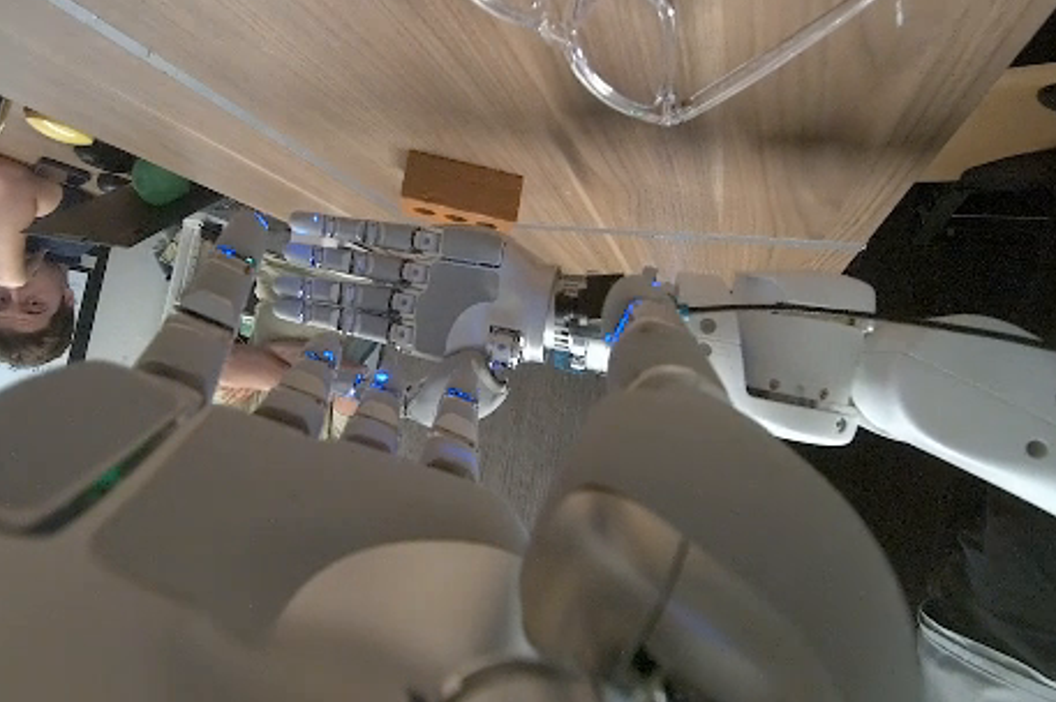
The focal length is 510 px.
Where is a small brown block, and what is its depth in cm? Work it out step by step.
Position in the image: (454, 192)
Edges: (402, 181), (517, 207)
Size in pixels = √((517 - 402)² + (207 - 181)²) = 118 px
Actual size ≈ 9.8 cm
Distance from the camera = focal length × actual size / size in pixels = 510 × 9.8 / 118 = 42.4 cm
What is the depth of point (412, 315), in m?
0.35
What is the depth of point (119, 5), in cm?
29.9
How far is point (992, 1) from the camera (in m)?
0.19
